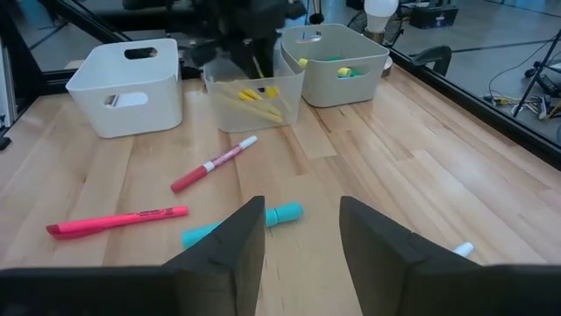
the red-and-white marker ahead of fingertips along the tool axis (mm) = 218
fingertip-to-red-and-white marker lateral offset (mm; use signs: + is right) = -105
